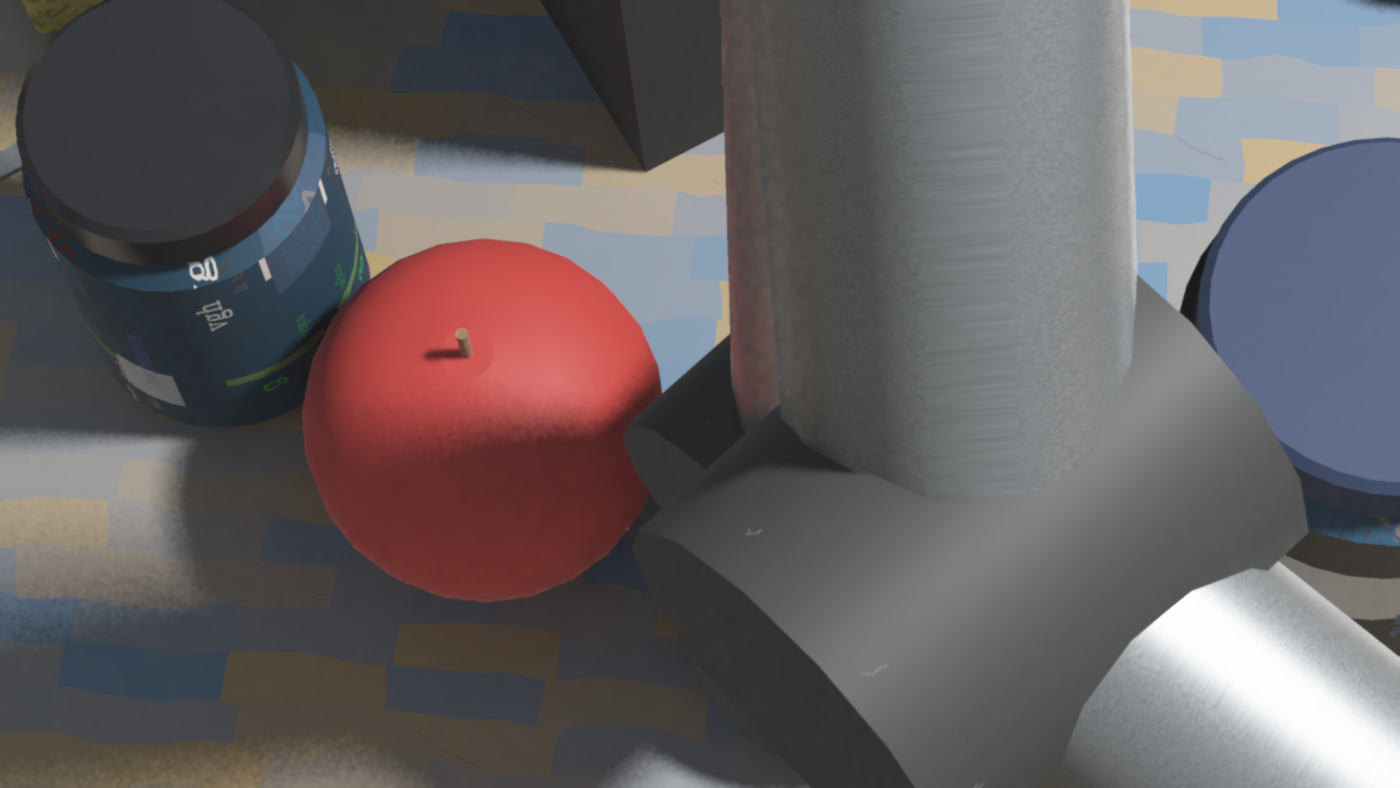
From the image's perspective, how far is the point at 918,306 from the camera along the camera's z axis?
48.0cm

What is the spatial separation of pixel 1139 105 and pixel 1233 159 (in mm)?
25

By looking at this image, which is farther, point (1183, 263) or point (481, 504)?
point (1183, 263)

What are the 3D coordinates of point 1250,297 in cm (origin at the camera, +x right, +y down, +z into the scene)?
(10.7, -1.9, 75.7)

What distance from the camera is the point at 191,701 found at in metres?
0.85

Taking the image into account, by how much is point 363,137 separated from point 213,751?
0.15 meters

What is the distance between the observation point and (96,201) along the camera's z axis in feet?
2.59

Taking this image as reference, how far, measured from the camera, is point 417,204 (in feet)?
2.94

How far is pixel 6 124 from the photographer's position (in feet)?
2.98

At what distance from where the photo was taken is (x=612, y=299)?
827 mm

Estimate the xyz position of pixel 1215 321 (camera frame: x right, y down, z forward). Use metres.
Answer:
(0.100, -0.014, 0.756)

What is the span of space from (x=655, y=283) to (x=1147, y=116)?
0.12 metres

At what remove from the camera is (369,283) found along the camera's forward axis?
82.6cm

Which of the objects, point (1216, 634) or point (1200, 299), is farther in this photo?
point (1200, 299)

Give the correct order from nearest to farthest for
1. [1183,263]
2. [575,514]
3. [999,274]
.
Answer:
[999,274] → [575,514] → [1183,263]

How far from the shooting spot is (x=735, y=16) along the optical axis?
567 mm

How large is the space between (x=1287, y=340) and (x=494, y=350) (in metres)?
0.16
